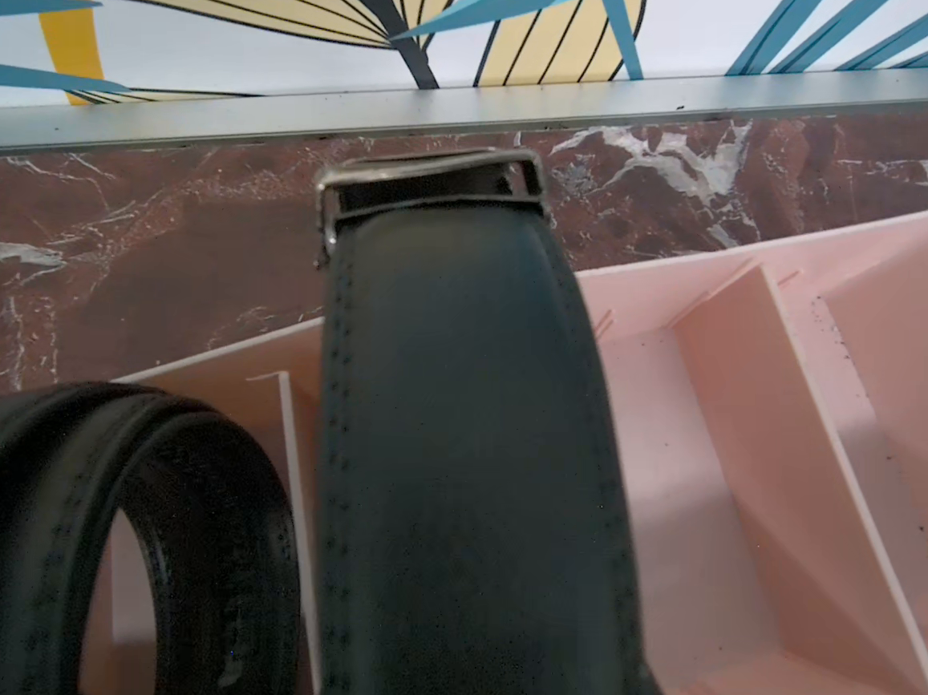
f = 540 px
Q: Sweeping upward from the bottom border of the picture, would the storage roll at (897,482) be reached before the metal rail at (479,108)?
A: Yes
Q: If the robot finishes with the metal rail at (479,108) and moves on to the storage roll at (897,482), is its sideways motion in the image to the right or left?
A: Right
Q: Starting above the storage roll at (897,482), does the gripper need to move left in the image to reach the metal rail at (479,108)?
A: Yes
